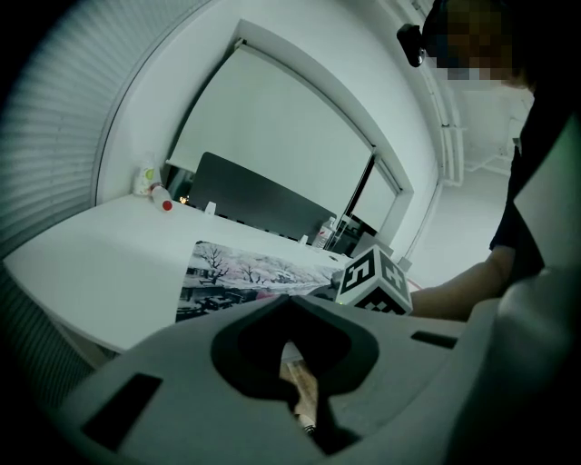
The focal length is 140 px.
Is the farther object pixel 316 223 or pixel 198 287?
pixel 316 223

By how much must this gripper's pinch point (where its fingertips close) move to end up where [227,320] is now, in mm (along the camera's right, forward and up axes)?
(-42, -46, 3)

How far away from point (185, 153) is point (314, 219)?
31.68 inches

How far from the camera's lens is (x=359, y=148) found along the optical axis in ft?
3.192

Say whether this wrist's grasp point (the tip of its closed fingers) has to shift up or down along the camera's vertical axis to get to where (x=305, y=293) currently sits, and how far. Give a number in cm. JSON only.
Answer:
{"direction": "down", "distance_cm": 12.6}

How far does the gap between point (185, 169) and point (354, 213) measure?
1.401m

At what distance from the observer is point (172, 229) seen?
1.089 feet

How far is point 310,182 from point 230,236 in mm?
665

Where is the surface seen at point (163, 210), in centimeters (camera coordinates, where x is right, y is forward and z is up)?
(-45.8, 39.4, 7.1)

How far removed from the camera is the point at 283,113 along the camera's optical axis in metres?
0.670

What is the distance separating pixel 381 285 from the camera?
0.108m

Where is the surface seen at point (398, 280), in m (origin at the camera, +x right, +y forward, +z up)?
(0.123, 0.126, -0.057)

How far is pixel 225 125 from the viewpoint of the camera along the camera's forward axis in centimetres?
58.7

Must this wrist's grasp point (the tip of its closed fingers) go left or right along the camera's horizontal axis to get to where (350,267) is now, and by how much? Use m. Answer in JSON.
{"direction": "right", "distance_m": 0.076}

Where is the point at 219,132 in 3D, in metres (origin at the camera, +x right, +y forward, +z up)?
(-0.372, 0.588, 0.517)

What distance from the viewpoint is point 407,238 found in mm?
1732

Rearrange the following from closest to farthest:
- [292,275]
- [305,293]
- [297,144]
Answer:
[305,293], [292,275], [297,144]

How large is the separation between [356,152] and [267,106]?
2.495ft

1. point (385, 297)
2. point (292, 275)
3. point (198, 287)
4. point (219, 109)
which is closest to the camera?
point (385, 297)

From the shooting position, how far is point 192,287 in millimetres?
211

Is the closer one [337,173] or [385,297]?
[385,297]

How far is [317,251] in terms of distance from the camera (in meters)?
0.810

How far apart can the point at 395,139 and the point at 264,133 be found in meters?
1.143

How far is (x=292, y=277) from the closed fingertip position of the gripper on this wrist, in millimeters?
324

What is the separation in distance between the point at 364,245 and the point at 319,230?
1.811 feet

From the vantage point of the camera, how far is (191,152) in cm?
57.0

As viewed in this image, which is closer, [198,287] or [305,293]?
[198,287]
